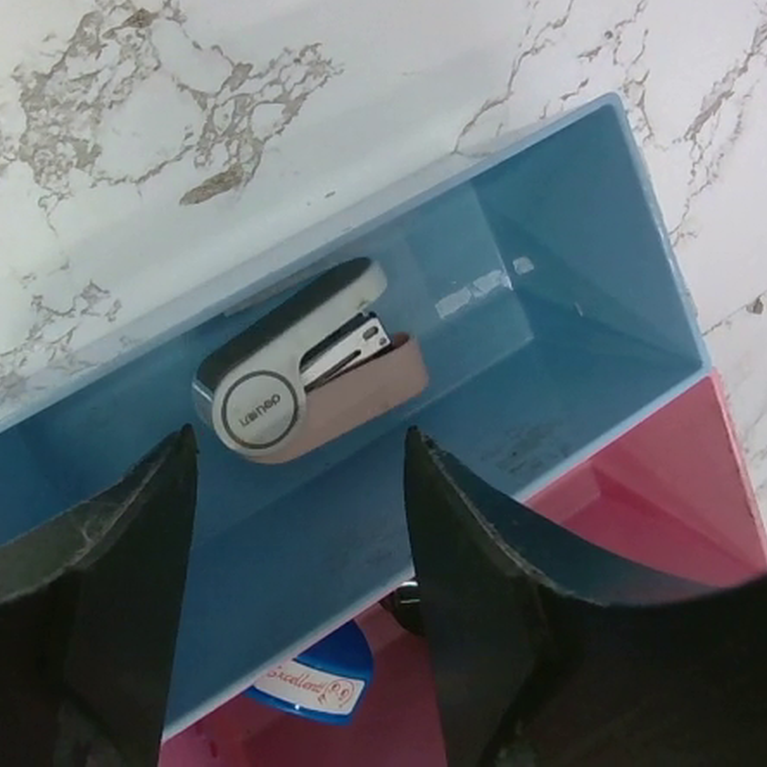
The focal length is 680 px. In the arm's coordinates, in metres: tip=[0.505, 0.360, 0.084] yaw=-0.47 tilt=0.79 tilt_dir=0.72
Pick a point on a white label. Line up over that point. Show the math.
White label: pixel (320, 686)
Spot straight below the gripper: (260, 417)
Offset right in the picture ≈ 0.008 m
Offset up in the picture ≈ -0.067 m
Picture right, in the arm's axes = (cos(yaw), sin(yaw)) = (cos(-0.47), sin(-0.47)) = (0.892, -0.453)
Picture up, in the arm's axes = (-sin(yaw), cos(yaw)) = (0.453, 0.892)
Move = offset right * picture right + offset up * picture up = 0.008 * (0.892, -0.453) + (-0.067) * (0.453, 0.892) = (-0.023, -0.063) m
Target = tip + move = (0.505, 0.360) + (-0.023, -0.063) = (0.482, 0.297) m
Distance to move = sqrt((-0.023)^2 + (-0.063)^2) = 0.067 m
Lined up before the move (within 0.02 m)? 0.067 >= 0.02, so no
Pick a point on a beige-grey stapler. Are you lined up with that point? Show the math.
Beige-grey stapler: pixel (303, 380)
Spot straight below the gripper: (260, 417)
Offset right in the picture ≈ 0.012 m
Offset up in the picture ≈ 0.009 m
Picture right, in the arm's axes = (cos(yaw), sin(yaw)) = (cos(-0.47), sin(-0.47)) = (0.892, -0.453)
Picture up, in the arm's axes = (-sin(yaw), cos(yaw)) = (0.453, 0.892)
Move = offset right * picture right + offset up * picture up = 0.012 * (0.892, -0.453) + 0.009 * (0.453, 0.892) = (0.015, 0.003) m
Target = tip + move = (0.505, 0.360) + (0.015, 0.003) = (0.520, 0.363) m
Distance to move = sqrt(0.015^2 + 0.003^2) = 0.015 m
Lined up (within 0.02 m)? 0.015 < 0.02, so yes
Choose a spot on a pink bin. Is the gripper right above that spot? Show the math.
Pink bin: pixel (674, 491)
Spot straight below the gripper: (260, 417)
Offset right in the picture ≈ 0.131 m
Offset up in the picture ≈ -0.032 m
Picture right, in the arm's axes = (cos(yaw), sin(yaw)) = (cos(-0.47), sin(-0.47)) = (0.892, -0.453)
Picture up, in the arm's axes = (-sin(yaw), cos(yaw)) = (0.453, 0.892)
Move = offset right * picture right + offset up * picture up = 0.131 * (0.892, -0.453) + (-0.032) * (0.453, 0.892) = (0.102, -0.088) m
Target = tip + move = (0.505, 0.360) + (0.102, -0.088) = (0.607, 0.272) m
Distance to move = sqrt(0.102^2 + (-0.088)^2) = 0.135 m
Lined up (within 0.02 m)? 0.135 >= 0.02, so no
